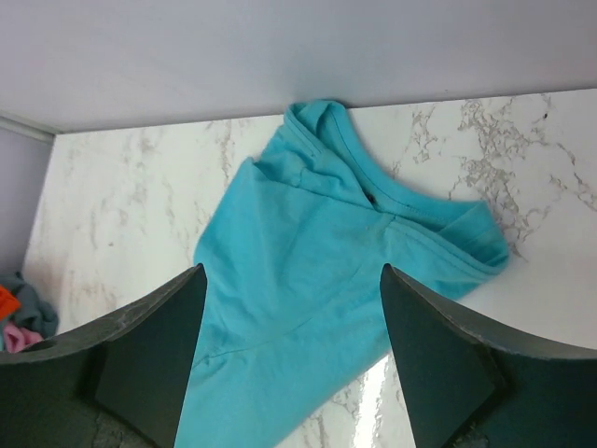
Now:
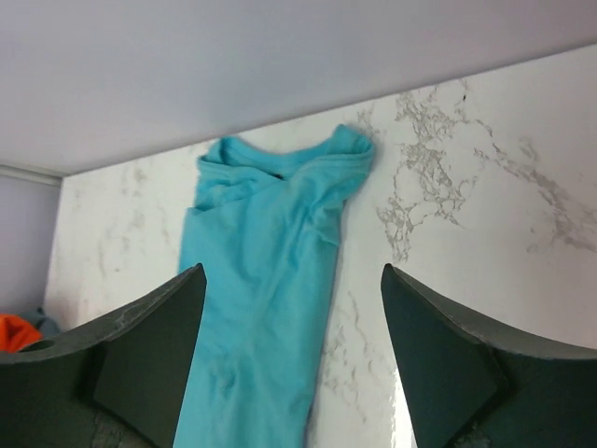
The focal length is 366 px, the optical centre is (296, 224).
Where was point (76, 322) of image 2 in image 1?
[60, 294]
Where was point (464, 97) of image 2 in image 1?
[545, 115]
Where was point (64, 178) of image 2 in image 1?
[57, 136]
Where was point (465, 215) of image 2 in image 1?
[531, 247]
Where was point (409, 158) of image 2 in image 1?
[469, 174]
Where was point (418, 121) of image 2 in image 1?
[485, 135]
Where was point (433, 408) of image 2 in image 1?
on the gripper
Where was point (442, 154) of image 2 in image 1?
[510, 176]
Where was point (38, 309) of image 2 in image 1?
[17, 273]
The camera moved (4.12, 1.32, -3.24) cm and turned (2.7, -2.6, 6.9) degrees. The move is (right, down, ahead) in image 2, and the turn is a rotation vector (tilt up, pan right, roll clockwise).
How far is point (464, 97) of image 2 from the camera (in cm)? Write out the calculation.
Match in image 1: (545, 115)
Lens distortion: small
Corrected for the turn = (545, 115) rotated by (-2.7, 2.6, -6.9) degrees = (552, 100)
Disparity in x = 552 - 464 = 88 px
Pixels from centre = 552 - 296 = 256 px
Depth = (focal length * move right - pixels from centre * move ahead) / disparity = (366 * 4.12 - 256 * (-3.24)) / 88 = (1507.92 - (-829.44)) / 88 = 2337.36 / 88 = 26.6 cm
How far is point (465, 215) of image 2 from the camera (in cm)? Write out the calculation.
Match in image 1: (531, 247)
Lens distortion: small
Corrected for the turn = (531, 247) rotated by (-2.7, 2.6, -6.9) degrees = (558, 235)
Disparity in x = 558 - 465 = 93 px
Pixels from centre = 558 - 296 = 262 px
Depth = (focal length * move right - pixels from centre * move ahead) / disparity = (366 * 4.12 - 262 * (-3.24)) / 93 = (1507.92 - (-848.88)) / 93 = 2356.8 / 93 = 25.3 cm
